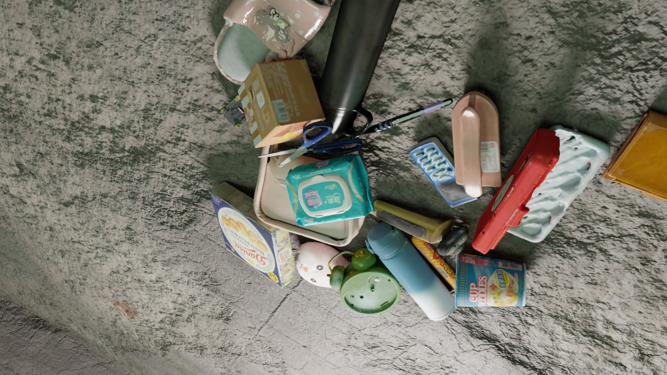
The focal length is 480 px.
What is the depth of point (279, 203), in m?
0.76
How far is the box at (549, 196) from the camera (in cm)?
64.8
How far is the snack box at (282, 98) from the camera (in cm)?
68.5
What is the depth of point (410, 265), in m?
0.85
